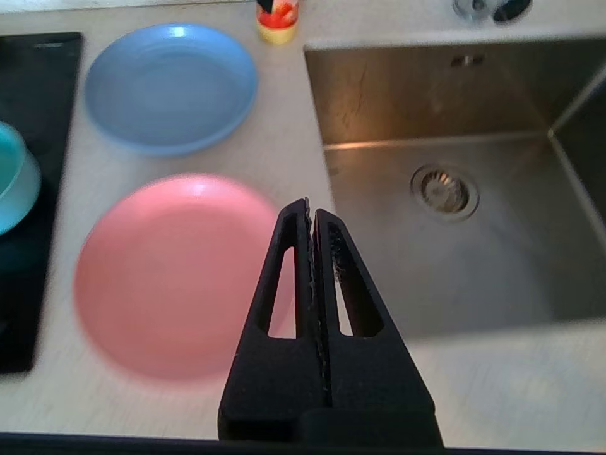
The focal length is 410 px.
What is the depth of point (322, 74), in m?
0.593
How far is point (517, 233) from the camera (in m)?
0.663
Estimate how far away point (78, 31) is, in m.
0.542
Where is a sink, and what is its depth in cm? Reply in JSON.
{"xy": [588, 208], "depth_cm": 68.4}
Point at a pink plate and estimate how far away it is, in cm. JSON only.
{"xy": [178, 279], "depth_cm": 39.3}
